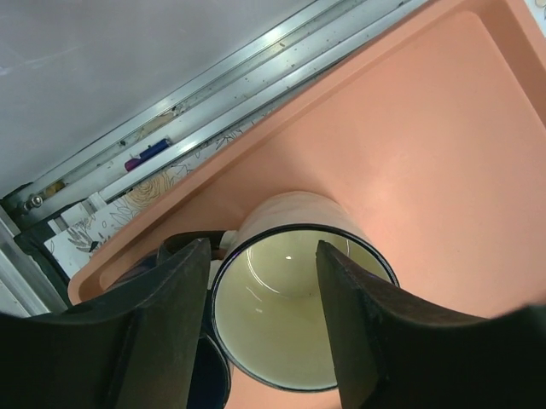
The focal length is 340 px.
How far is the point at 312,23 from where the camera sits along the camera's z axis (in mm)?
255

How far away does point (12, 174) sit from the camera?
0.248m

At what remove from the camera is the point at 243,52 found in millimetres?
263

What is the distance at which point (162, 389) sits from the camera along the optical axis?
8.2cm

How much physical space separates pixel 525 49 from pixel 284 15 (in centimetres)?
15.7

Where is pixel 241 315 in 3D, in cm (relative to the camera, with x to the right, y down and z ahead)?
(-1.4, 6.0, 18.5)

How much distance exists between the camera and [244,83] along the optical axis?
26.8cm

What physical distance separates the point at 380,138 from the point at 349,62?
54 millimetres

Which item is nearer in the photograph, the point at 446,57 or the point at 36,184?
the point at 446,57

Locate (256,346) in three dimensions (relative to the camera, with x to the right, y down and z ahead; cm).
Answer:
(-0.5, 7.3, 17.5)

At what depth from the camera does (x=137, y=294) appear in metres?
0.084

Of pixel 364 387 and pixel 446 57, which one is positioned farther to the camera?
pixel 446 57

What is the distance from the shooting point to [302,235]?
0.749ft

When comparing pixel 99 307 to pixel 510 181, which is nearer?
pixel 99 307

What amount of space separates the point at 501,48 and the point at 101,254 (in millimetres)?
284

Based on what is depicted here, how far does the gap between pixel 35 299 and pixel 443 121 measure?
34.0 centimetres

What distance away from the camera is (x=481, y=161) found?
8.48 inches

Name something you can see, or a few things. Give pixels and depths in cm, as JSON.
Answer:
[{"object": "cream cup", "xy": [281, 342], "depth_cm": 18.9}, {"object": "pink tray", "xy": [444, 170], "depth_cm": 21.8}]
